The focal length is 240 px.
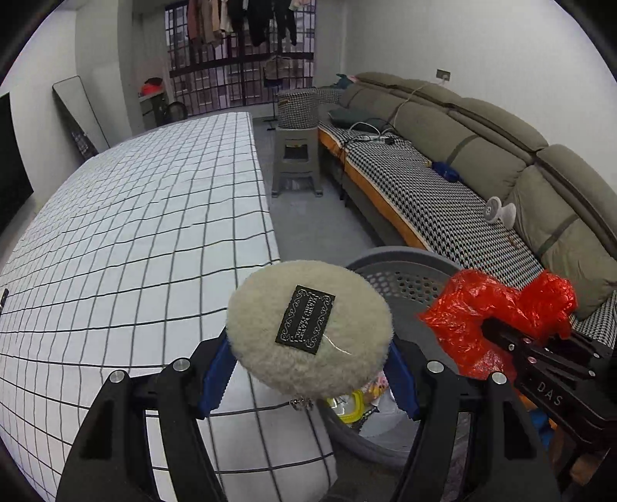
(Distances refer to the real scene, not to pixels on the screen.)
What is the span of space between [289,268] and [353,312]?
3.4 centimetres

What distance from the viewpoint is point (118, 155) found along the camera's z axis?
0.579 meters

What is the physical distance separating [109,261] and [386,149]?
141.6 cm

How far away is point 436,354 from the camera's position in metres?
0.324

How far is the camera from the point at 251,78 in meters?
2.863

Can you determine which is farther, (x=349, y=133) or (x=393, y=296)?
(x=349, y=133)

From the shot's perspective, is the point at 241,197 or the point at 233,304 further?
the point at 241,197

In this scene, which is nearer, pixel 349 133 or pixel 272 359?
pixel 272 359

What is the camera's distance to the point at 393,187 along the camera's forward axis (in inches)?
36.92

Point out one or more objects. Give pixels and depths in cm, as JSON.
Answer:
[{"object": "white black-grid cloth", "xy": [135, 232], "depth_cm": 28.3}, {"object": "red bag", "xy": [486, 309], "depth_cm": 13.9}, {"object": "grey perforated basket", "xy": [401, 267], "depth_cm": 31.1}, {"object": "round cream fleece pouch", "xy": [309, 324], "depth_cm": 8.5}]

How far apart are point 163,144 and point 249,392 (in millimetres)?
747

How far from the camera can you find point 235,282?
226 mm

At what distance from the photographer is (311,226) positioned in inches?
57.95

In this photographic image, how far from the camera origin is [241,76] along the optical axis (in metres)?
2.796

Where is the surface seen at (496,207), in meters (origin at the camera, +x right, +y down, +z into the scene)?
(0.814, -0.218, 0.767)

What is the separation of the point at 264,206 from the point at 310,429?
275mm

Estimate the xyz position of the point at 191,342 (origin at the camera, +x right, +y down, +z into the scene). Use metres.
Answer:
(-0.104, 0.074, 0.181)

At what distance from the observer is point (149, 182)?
396 millimetres
